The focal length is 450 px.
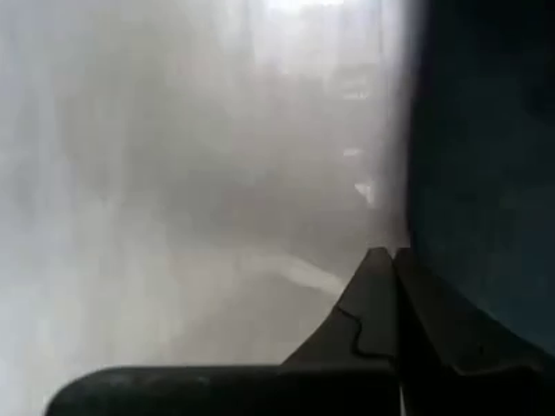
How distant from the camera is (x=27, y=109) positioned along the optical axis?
0.307 ft

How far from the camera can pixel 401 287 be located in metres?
0.081

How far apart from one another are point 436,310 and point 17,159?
85 mm

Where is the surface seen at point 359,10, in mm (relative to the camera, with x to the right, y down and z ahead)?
(19, -45, 98)

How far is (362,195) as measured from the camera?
115 millimetres

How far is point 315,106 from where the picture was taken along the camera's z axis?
0.340 feet

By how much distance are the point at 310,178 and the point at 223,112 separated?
26 millimetres

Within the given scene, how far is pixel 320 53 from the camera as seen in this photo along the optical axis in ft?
0.327

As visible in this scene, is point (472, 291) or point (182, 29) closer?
point (182, 29)

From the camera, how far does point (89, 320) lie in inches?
4.46

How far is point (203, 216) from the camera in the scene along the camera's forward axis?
0.356 feet

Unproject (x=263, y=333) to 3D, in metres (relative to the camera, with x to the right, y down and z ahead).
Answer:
(-0.003, 0.034, 0.125)

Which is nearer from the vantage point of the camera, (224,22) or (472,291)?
(224,22)

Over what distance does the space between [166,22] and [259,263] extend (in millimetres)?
59

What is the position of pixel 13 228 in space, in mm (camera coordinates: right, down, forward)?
(-54, 4, 102)

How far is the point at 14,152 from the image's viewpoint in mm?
96

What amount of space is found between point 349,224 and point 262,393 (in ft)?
0.279

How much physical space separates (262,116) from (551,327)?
11.4 centimetres

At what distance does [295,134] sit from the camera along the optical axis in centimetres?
10.5

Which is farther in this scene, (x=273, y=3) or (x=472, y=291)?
(x=472, y=291)

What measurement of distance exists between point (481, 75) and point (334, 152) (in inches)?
1.71
